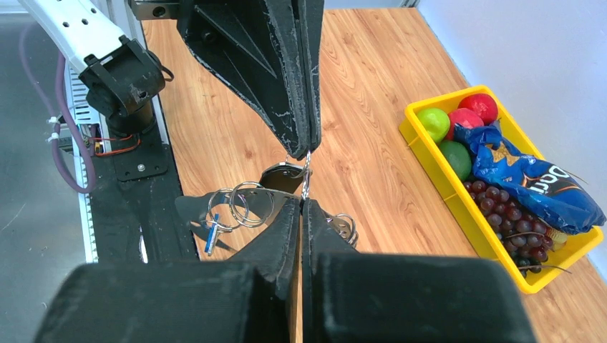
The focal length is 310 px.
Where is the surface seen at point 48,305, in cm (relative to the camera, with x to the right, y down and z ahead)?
(-29.6, 16.0, 35.7)

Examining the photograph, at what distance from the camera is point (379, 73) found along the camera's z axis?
69.4 cm

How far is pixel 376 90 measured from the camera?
667mm

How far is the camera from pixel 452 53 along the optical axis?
2.636 feet

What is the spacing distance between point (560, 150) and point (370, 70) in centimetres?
42.9

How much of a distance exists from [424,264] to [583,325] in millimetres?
752

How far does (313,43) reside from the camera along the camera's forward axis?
5.12 inches

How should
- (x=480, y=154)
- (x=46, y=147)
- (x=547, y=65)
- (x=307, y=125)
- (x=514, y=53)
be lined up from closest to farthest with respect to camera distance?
(x=307, y=125) < (x=46, y=147) < (x=480, y=154) < (x=547, y=65) < (x=514, y=53)

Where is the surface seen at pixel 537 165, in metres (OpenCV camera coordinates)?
(0.454, -0.008, 0.581)

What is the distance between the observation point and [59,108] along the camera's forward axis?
18.32 inches

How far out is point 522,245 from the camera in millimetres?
492

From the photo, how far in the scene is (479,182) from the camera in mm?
529

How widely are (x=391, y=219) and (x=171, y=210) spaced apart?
358 millimetres

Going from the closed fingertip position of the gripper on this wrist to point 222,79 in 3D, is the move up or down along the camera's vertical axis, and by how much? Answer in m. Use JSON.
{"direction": "up", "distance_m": 0.063}

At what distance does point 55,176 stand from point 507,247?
704 mm

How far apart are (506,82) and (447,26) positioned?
22.0cm

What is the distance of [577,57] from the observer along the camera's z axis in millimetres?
579

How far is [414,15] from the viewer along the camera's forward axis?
33.02 inches

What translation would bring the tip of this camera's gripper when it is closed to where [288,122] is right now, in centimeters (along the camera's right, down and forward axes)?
(0.0, -3.9, -1.0)

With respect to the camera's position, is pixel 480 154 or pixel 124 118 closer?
pixel 124 118

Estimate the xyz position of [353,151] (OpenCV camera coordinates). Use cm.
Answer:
(9.9, -3.4, 57.7)

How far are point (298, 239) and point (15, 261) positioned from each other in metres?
0.447

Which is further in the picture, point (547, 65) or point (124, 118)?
point (547, 65)

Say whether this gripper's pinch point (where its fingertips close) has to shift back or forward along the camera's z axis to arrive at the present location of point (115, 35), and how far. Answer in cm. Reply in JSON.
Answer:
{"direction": "forward", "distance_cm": 20.8}

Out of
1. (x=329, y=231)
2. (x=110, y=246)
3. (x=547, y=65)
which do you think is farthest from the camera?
(x=547, y=65)

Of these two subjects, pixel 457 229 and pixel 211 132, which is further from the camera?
pixel 457 229

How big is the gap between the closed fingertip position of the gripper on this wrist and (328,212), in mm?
367
